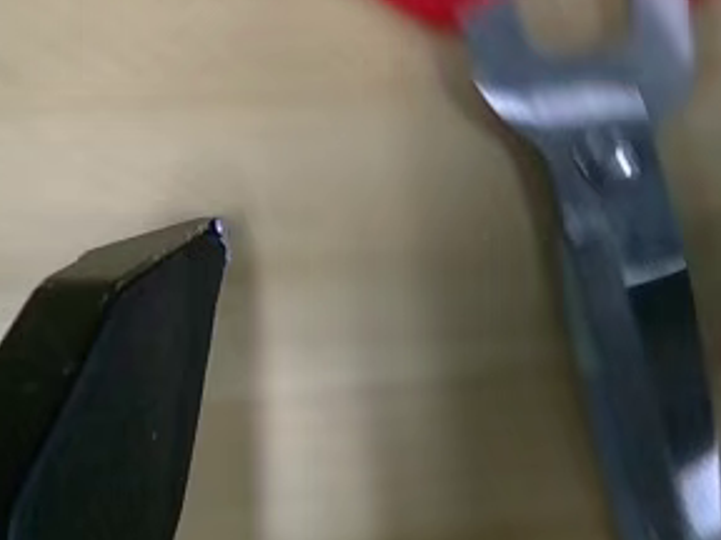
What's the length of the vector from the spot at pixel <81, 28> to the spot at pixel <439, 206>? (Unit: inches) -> 1.8 inches
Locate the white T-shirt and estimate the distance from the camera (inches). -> I'd need a view that shows the white T-shirt, and this one doesn't.
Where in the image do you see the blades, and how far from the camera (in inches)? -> <647, 348>, 4.1 inches
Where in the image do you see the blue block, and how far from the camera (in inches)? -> This image doesn't seem to have a blue block in it.
